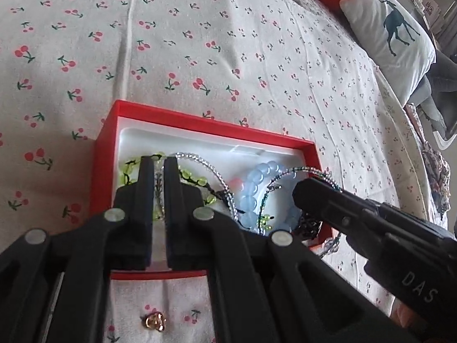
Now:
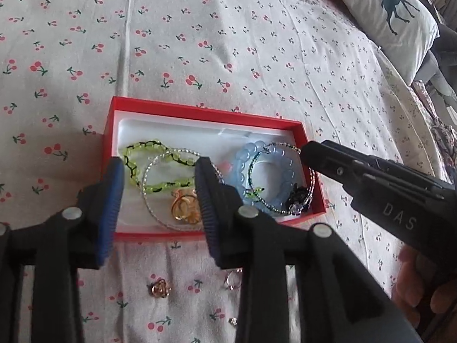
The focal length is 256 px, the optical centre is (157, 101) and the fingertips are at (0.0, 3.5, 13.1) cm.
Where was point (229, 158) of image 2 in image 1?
[240, 178]
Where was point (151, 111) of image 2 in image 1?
[158, 119]
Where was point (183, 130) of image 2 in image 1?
[193, 144]
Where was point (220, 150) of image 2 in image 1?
[230, 168]
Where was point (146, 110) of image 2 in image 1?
[153, 118]
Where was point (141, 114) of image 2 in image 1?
[147, 122]
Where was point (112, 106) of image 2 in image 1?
[114, 110]
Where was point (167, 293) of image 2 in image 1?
[161, 325]
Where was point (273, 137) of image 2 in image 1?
[285, 157]
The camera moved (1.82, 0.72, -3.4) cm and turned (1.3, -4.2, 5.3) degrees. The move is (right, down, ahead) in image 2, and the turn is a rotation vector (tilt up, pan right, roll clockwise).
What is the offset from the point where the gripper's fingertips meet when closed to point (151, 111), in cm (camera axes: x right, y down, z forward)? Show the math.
Same point in image 1: (158, 119)
Lens distortion: small
Without the rotation = (158, 119) rotated by (-1.3, 4.2, -5.3) degrees = (179, 124)
Shift in x = 179 - 151 = 28 px
Pixels from centre = 179 - 157 = 22 px
Depth = (focal length × move right - pixels from centre × move ahead) / shift = (256 × 1.82 - 22 × (-3.4)) / 28 = (465.92 - (-74.8)) / 28 = 540.72 / 28 = 19.3 cm
Right of the camera = (x - centre x) × depth / focal length = (151 - 157) × 19.3 / 256 = -0.5 cm
Down from the camera = (y - centre y) × depth / focal length = (111 - 101) × 19.3 / 256 = 0.8 cm
Offset = (right, down, depth) - fingertips = (-0.5, 0.8, 19.3) - (0.0, 3.5, 13.1) = (-0.5, -2.7, 6.2) cm
Is that point where the fingertips would close? no
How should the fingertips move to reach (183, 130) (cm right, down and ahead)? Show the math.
Same point in image 1: (193, 144)
Lens distortion: small
Without the rotation = (193, 144) rotated by (-1.3, 4.2, -5.3) degrees = (217, 146)
Shift in x = 217 - 183 = 34 px
Pixels from centre = 217 - 157 = 60 px
Depth = (focal length × move right - pixels from centre × move ahead) / shift = (256 × 1.82 - 60 × (-3.4)) / 34 = (465.92 - (-204)) / 34 = 669.92 / 34 = 19.7 cm
Right of the camera = (x - centre x) × depth / focal length = (183 - 157) × 19.7 / 256 = 2.0 cm
Down from the camera = (y - centre y) × depth / focal length = (130 - 101) × 19.7 / 256 = 2.2 cm
Offset = (right, down, depth) - fingertips = (2.0, 2.2, 19.7) - (0.0, 3.5, 13.1) = (2.0, -1.3, 6.6) cm
Is that point where the fingertips would close? no
